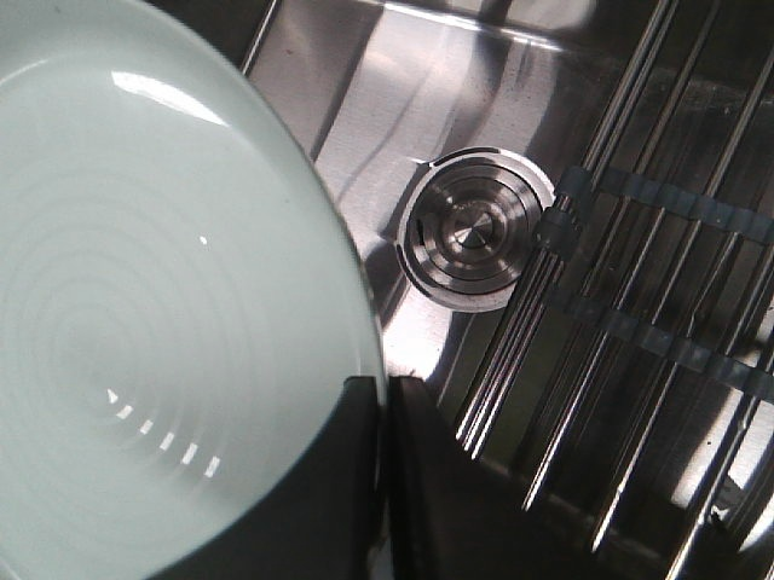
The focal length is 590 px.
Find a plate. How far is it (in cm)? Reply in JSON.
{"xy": [186, 317], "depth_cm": 14.0}
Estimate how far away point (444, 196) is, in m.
0.502
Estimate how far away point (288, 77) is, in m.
0.561
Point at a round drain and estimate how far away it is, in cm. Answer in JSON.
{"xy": [477, 204], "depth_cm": 49.0}
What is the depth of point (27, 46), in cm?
14.1
